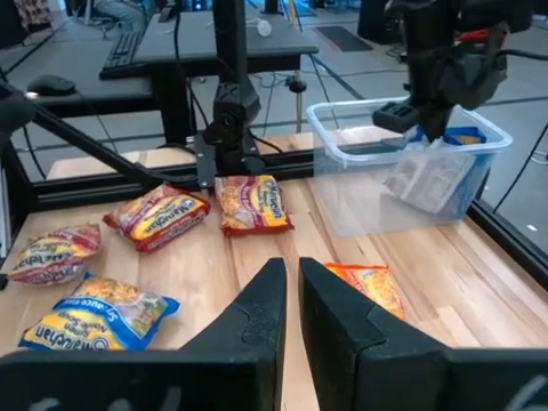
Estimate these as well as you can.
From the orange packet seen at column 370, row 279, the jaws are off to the left as seen in the photo.
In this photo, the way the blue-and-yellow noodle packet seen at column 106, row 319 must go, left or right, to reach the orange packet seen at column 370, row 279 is right.
